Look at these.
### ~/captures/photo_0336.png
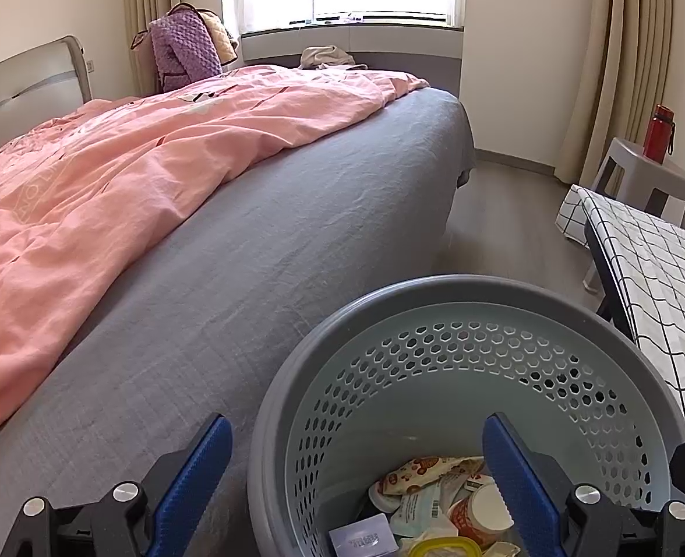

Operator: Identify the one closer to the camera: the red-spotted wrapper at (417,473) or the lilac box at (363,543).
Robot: The lilac box is the nearer one.
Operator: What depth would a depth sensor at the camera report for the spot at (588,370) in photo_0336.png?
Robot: The spot at (588,370) in photo_0336.png sits about 21.9cm away.
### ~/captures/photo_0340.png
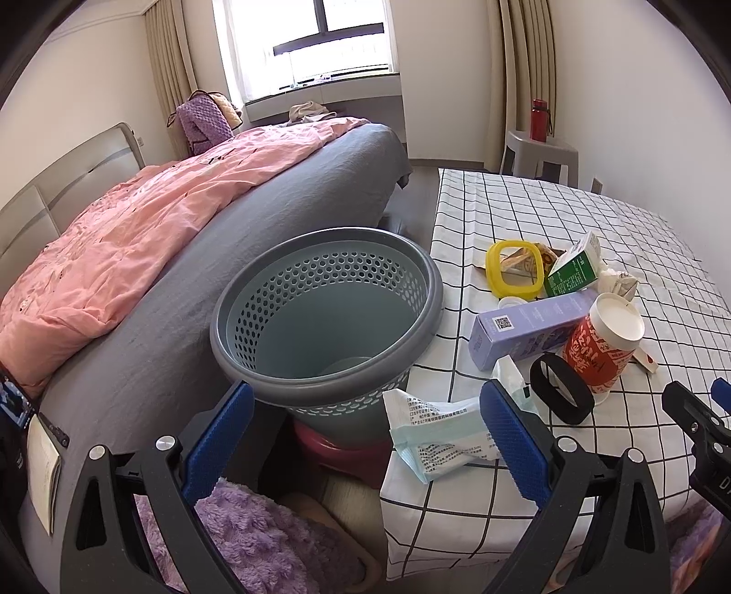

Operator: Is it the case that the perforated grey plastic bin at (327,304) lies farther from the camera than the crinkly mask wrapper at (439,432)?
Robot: Yes.
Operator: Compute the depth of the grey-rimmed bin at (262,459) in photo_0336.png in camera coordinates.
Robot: Looks like 14.7cm.
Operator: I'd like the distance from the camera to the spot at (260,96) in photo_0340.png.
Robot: It's 199.7cm away.
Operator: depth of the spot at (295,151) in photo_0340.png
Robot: Approximately 64.7cm.
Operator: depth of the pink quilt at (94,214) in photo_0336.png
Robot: The pink quilt at (94,214) in photo_0336.png sits about 23.5cm away.
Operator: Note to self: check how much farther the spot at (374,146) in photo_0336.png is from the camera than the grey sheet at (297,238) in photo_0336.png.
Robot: My estimate is 17.8cm.
